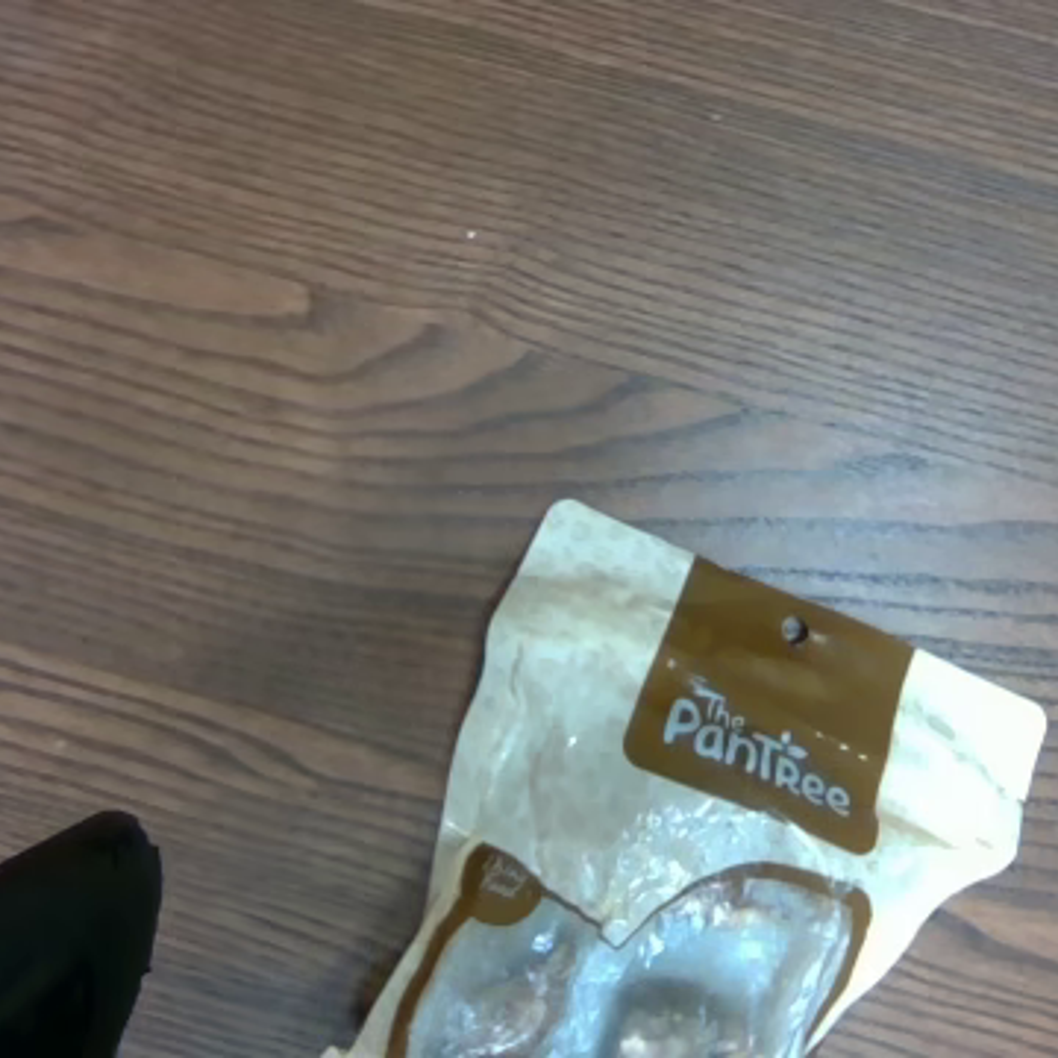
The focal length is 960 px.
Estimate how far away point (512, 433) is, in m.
0.283
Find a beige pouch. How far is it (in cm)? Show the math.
Position in the image: (742, 777)
Edge pixels: (450, 776), (915, 931)
Size in the image = sqrt((915 - 450)^2 + (931 - 776)^2) = 490 px
Actual size: about 13.6 cm
Depth = focal length * actual size / size in the image = 960 * 13.6 / 490 = 26.6 cm
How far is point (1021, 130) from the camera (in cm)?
29.5
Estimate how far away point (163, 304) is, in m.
0.282
